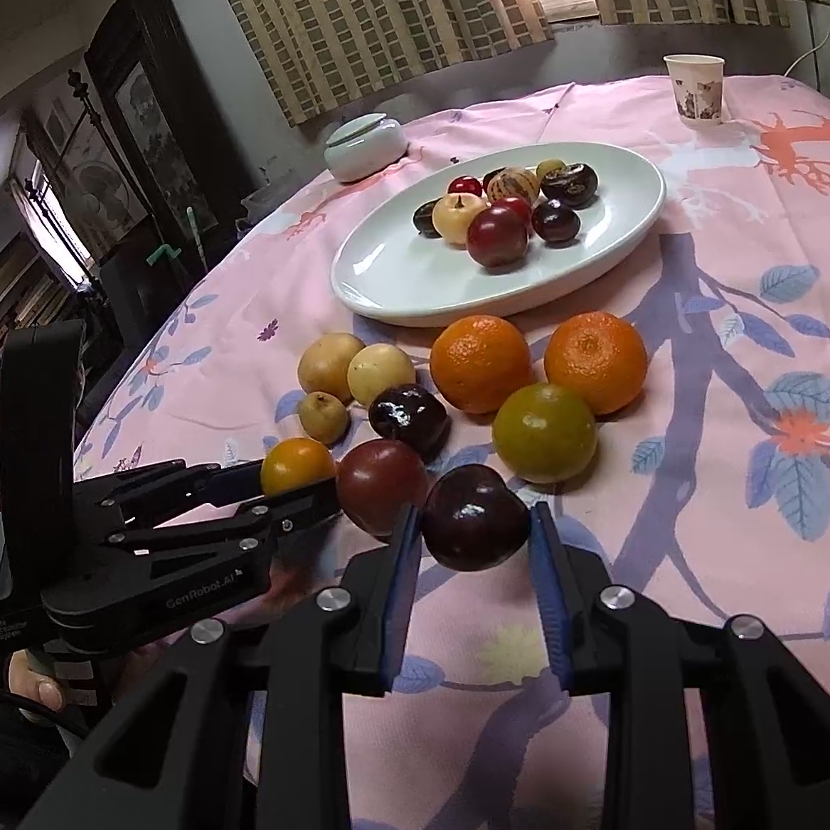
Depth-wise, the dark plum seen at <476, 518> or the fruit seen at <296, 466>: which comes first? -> The dark plum
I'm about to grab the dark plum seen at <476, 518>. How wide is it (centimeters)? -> Approx. 2.7 centimeters
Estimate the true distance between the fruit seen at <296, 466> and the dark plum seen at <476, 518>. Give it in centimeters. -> Approx. 11.2 centimeters
